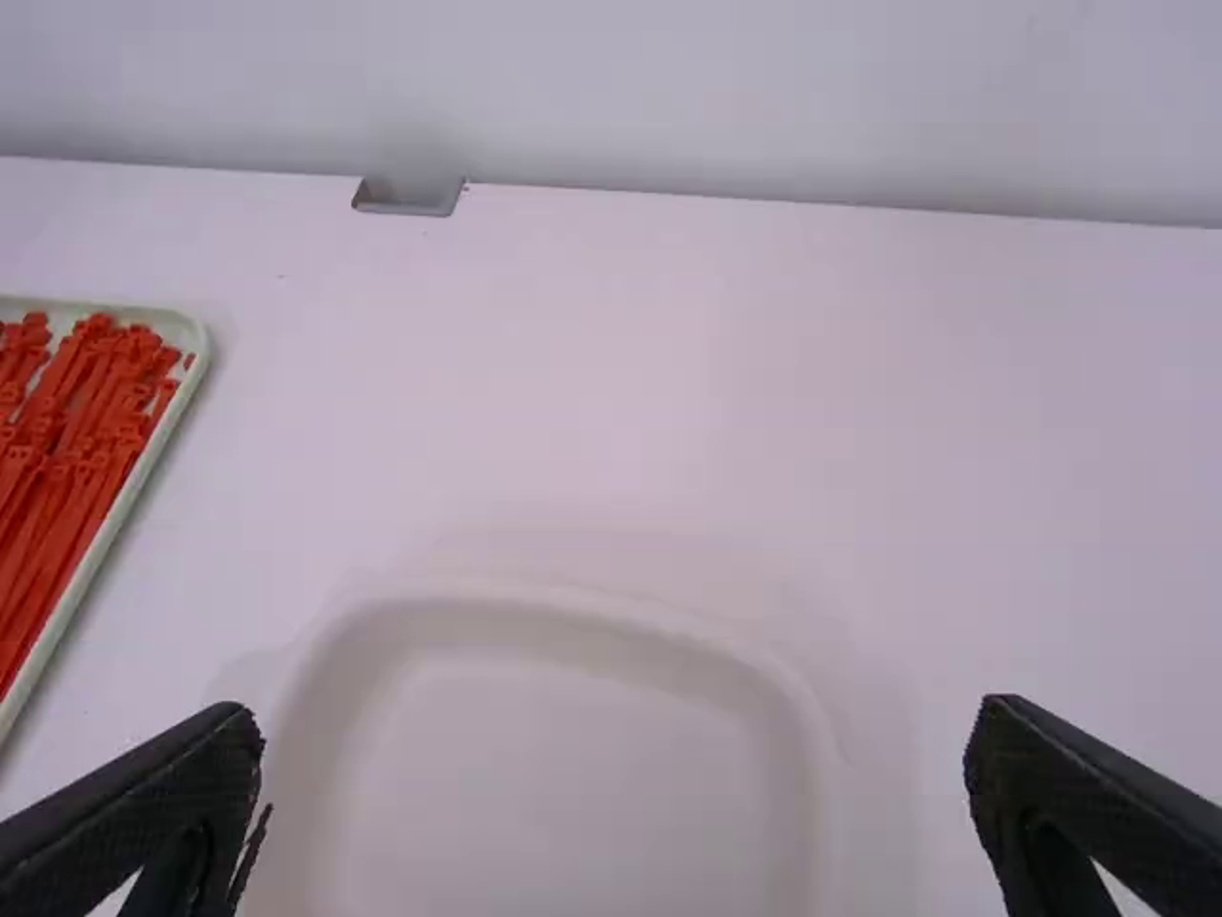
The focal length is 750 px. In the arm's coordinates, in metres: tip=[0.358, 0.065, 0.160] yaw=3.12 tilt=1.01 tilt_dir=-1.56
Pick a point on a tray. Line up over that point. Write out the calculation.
Tray: pixel (186, 344)
Spot straight below the gripper: (653, 862)
Offset right in the image: about -0.236 m
Offset up in the image: about 0.241 m
Image right, in the arm's axes = (cos(yaw), sin(yaw)) = (cos(3.12), sin(3.12)) = (-1.000, 0.022)
Image up, in the arm's axes = (-sin(yaw), cos(yaw)) = (-0.022, -1.000)
Move = offset right * image right + offset up * image up = -0.236 * (-1.000, 0.022) + 0.241 * (-0.022, -1.000) = (0.231, -0.246) m
New position = tip + move = (0.358, 0.065) + (0.231, -0.246) = (0.589, -0.181) m
Length of the move = sqrt(0.231^2 + (-0.246)^2) = 0.337 m
Lined up to begin with (within 0.02 m)? 0.337 >= 0.02, so no
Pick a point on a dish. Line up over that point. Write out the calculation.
Dish: pixel (575, 597)
Spot straight below the gripper: (653, 862)
Offset right in the image: about -0.025 m
Offset up in the image: about 0.084 m
Image right, in the arm's axes = (cos(yaw), sin(yaw)) = (cos(3.12), sin(3.12)) = (-1.000, 0.022)
Image up, in the arm's axes = (-sin(yaw), cos(yaw)) = (-0.022, -1.000)
Move = offset right * image right + offset up * image up = -0.025 * (-1.000, 0.022) + 0.084 * (-0.022, -1.000) = (0.023, -0.085) m
New position = tip + move = (0.358, 0.065) + (0.023, -0.085) = (0.381, -0.020) m
Length of the move = sqrt(0.023^2 + (-0.085)^2) = 0.088 m
Lined up to begin with (within 0.02 m)? 0.088 >= 0.02, so no
